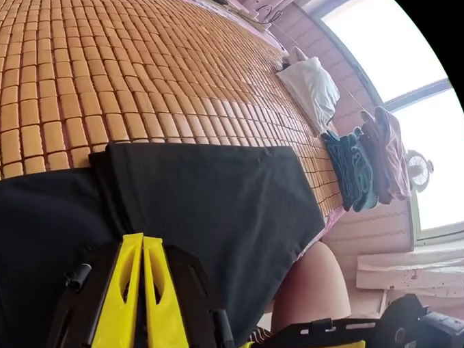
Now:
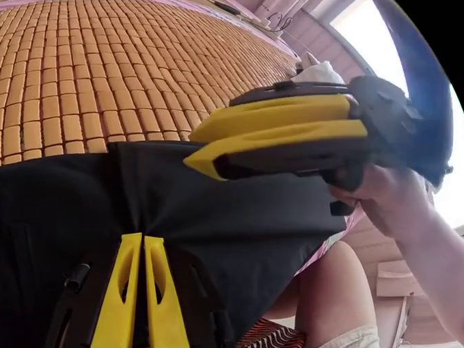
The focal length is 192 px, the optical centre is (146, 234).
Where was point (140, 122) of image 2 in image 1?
[106, 130]
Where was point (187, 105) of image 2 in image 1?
[161, 106]
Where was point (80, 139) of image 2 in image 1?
[41, 154]
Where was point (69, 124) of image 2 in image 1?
[28, 137]
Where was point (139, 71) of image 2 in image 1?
[110, 68]
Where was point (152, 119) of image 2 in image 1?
[120, 125]
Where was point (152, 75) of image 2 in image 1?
[124, 72]
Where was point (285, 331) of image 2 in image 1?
[261, 332]
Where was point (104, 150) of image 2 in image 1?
[67, 165]
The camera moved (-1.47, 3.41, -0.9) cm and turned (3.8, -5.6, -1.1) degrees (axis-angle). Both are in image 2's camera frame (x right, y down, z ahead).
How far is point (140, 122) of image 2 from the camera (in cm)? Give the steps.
Same point in image 1: (106, 130)
Lens distortion: too large to triangulate
Depth by eye ~ 21.4 cm
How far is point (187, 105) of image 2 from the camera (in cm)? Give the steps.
Same point in image 1: (161, 106)
Lens distortion: too large to triangulate
Depth by eye ~ 24.2 cm
